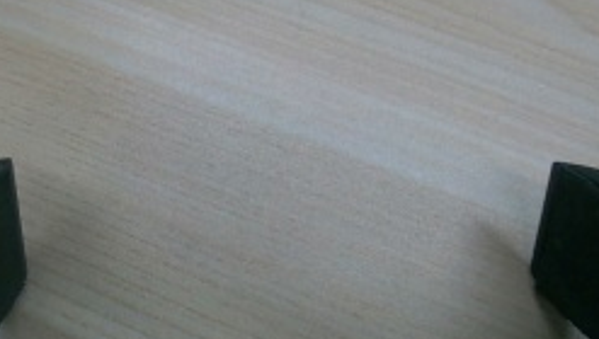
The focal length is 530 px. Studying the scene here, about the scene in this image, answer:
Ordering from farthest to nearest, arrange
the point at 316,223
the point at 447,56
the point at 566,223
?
the point at 447,56 → the point at 316,223 → the point at 566,223

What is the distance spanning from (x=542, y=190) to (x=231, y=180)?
6.3cm

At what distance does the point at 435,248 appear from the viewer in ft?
0.347

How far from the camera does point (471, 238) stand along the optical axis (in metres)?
0.107

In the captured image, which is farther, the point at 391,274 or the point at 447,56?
the point at 447,56

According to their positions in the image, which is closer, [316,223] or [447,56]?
[316,223]

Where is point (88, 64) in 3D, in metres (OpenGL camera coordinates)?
(-0.048, 0.024, -0.113)

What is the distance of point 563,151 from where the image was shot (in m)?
0.118

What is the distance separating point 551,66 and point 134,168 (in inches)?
3.79

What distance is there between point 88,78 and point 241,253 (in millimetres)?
52

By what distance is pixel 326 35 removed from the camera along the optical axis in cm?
12.4

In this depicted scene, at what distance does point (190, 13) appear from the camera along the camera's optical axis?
0.122 m

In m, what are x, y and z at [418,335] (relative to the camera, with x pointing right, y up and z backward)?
(0.021, -0.029, -0.099)

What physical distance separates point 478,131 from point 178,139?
0.209ft

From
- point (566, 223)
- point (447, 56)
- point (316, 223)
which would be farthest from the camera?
point (447, 56)

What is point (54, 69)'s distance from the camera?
0.366 feet

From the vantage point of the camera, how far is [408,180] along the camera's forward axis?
0.111m

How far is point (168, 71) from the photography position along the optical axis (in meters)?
0.115

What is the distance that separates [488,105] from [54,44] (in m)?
0.099

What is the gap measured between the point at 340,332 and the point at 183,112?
54 millimetres

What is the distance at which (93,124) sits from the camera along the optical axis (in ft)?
0.353

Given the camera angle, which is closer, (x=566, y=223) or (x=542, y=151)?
(x=566, y=223)

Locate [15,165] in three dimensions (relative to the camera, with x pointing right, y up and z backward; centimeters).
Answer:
(-5.8, 0.1, -10.2)
